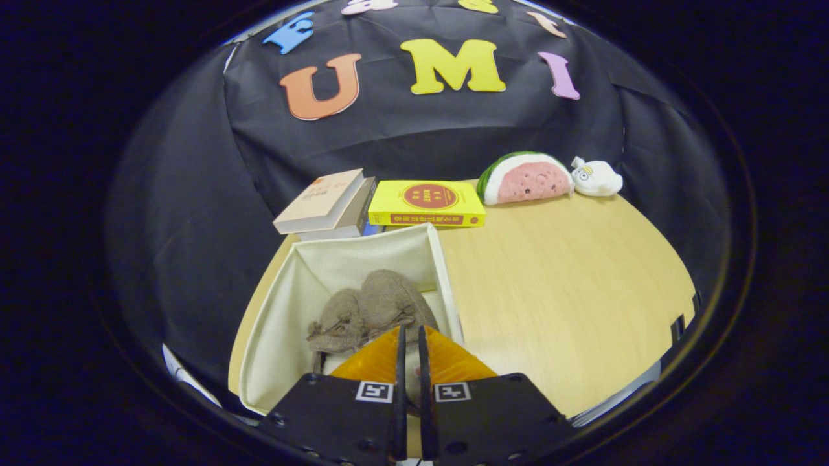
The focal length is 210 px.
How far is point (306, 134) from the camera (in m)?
0.639
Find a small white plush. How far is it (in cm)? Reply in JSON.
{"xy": [594, 185], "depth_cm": 45.7}
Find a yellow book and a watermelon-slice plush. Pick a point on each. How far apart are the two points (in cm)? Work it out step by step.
Yellow book: at (410, 202), depth ≈ 48.0 cm
Watermelon-slice plush: at (525, 177), depth ≈ 47.8 cm
Difference across the image ≈ 31.2 cm
Depth difference = 48.0 - 47.8 = 0.2 cm
Distance = sqrt(difference across the image^2 + depth difference^2) = sqrt(31.2^2 + 0.2^2) = 31.2 cm
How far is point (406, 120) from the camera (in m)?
0.649
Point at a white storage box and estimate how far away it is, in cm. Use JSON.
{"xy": [329, 264], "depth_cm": 25.8}
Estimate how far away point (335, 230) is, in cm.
42.7
